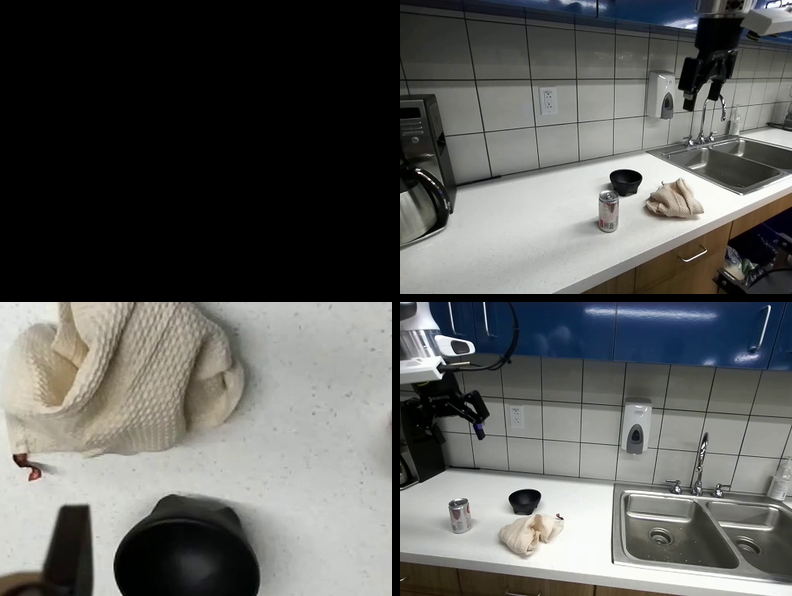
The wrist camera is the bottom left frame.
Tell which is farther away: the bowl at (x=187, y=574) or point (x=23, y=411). The bowl at (x=187, y=574)
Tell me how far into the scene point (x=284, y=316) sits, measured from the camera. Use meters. 0.501 m
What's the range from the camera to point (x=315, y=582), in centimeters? 62.2 cm
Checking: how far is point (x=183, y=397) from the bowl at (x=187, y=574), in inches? 7.1 in
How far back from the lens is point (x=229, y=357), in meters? 0.488 m
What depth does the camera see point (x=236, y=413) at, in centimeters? 54.4 cm
